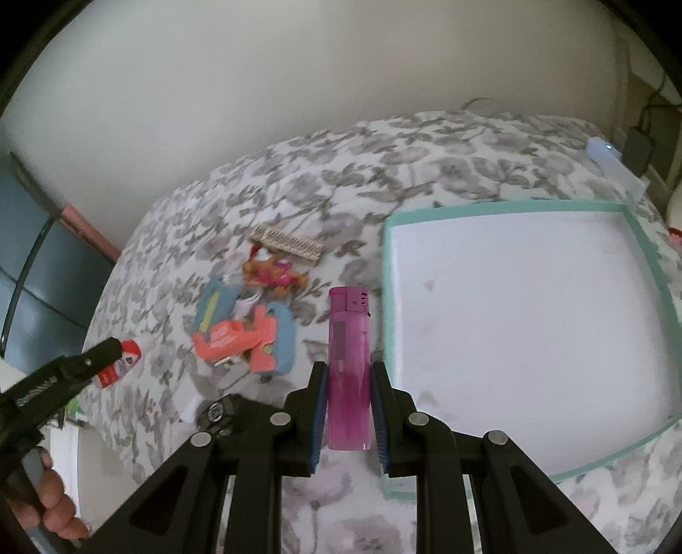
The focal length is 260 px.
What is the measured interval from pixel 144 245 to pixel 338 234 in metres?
0.586

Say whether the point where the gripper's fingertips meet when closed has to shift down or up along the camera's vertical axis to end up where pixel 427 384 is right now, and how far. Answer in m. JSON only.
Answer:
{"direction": "down", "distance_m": 0.027}

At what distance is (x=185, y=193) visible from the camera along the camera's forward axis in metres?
0.578

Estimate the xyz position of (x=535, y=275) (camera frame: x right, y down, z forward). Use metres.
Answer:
(0.167, -0.022, 0.186)

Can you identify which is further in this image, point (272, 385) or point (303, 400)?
point (272, 385)

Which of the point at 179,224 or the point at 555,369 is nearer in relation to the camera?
the point at 555,369

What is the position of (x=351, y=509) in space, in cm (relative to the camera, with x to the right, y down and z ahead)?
(0.4, 16.1, 15.5)

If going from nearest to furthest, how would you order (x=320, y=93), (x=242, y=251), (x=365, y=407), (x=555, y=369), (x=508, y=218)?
(x=365, y=407), (x=555, y=369), (x=508, y=218), (x=242, y=251), (x=320, y=93)

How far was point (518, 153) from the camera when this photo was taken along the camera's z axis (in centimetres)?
25.8

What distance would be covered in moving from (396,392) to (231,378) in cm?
21.1

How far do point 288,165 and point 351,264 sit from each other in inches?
10.77

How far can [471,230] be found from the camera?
0.228m

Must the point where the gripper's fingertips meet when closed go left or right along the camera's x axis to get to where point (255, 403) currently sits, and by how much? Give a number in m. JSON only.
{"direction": "left", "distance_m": 0.071}

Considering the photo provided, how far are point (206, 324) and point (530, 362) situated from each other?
28.4 centimetres

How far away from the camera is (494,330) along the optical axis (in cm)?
18.2

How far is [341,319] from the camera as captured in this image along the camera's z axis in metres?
0.125

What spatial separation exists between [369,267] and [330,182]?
16.5 centimetres

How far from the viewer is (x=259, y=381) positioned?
236 mm

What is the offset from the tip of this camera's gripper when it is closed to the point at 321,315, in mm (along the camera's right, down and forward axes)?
(-24, -22, 118)

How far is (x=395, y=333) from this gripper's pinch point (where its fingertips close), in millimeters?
89

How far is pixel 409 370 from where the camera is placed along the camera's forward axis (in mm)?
193

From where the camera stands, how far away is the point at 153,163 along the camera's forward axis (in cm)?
57.5

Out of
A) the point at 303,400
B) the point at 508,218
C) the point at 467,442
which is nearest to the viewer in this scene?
the point at 467,442

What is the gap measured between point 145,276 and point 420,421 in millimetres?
591

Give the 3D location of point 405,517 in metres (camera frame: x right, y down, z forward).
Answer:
(0.044, 0.160, 0.140)

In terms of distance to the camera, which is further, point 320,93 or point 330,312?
point 320,93

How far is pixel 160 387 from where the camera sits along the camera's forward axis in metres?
0.280
